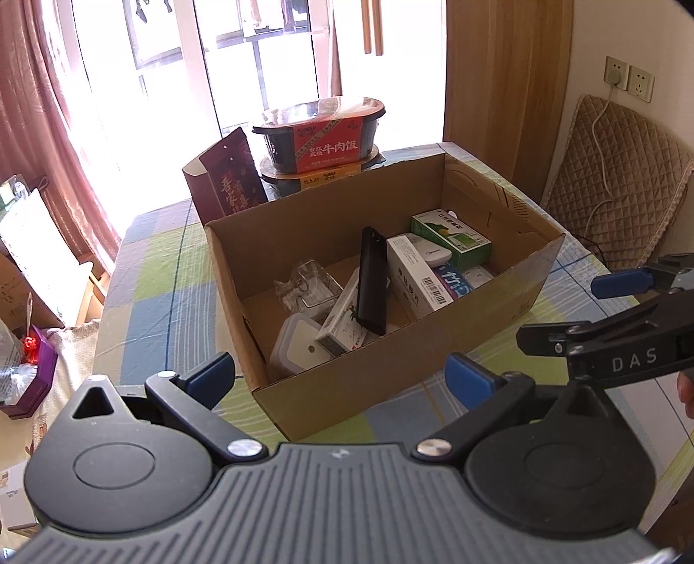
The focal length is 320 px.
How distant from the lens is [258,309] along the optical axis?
0.411 metres

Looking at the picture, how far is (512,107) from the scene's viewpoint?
73.2 centimetres

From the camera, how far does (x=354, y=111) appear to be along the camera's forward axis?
17.09 inches

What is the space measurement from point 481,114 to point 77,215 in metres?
1.617

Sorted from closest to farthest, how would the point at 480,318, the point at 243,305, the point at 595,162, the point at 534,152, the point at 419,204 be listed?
1. the point at 480,318
2. the point at 243,305
3. the point at 419,204
4. the point at 595,162
5. the point at 534,152

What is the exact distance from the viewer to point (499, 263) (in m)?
0.402

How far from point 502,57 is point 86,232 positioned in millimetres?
1719

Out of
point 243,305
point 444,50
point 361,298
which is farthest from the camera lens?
point 444,50

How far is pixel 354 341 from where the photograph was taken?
326 millimetres

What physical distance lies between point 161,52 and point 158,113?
15.54 inches

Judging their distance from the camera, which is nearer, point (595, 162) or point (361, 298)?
point (361, 298)

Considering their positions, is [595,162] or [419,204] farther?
[595,162]

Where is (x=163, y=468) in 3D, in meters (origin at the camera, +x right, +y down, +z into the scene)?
(-0.035, 0.038, 0.049)

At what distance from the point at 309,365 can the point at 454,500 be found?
27.4cm

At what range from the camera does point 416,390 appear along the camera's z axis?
0.321 metres

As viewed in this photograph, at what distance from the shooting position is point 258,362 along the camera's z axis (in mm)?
278

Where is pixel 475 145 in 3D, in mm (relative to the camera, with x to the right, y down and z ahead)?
(374, -365, 789)

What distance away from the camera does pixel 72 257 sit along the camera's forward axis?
3.366 feet

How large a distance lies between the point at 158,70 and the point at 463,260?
66.29 inches

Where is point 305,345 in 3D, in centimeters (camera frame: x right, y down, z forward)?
(-3.5, 6.8, 31.8)

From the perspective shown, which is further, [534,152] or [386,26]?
[534,152]

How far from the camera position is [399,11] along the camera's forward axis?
659 millimetres

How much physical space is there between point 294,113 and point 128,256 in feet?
1.314
